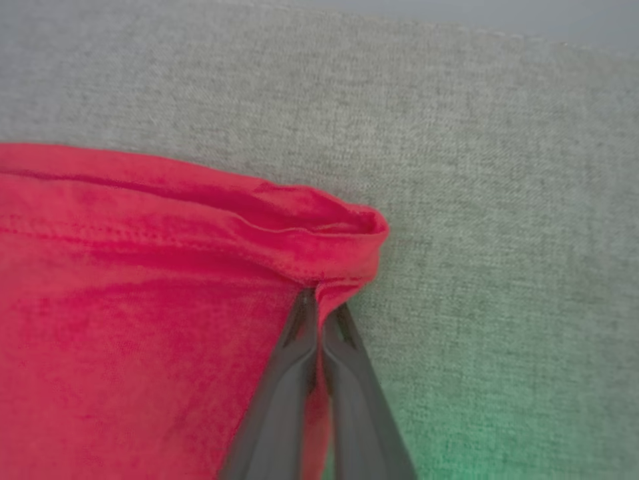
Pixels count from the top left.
Can you tell how far the surface at (407, 95) is from the camera, in centimeters? Return JSON.
=> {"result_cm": 13.3}
Does the surface at (271, 95) lie beyond 6 cm of the camera? Return JSON.
=> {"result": true}
For the log: distance between the surface at (637, 222) and the surface at (383, 40), in centimeters? Return JSON.
=> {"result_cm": 11.7}
Where along the depth axis is the surface at (280, 147), counting from the camera, in centimeters? Return JSON.
=> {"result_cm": 13.0}
Along the viewing direction, how far away is the surface at (385, 81), in centimeters? Return JSON.
=> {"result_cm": 13.4}
Work out how far the surface at (637, 222) is from the camera's viewpoint. Measure in centimeters. Return JSON.
=> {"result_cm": 11.7}
How much distance separates the camera from the surface at (383, 40), in centimeters? Return JSON.
=> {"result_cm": 13.4}
Is the separation between the surface at (214, 85) and the camera under 33 cm? Return JSON.
=> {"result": true}
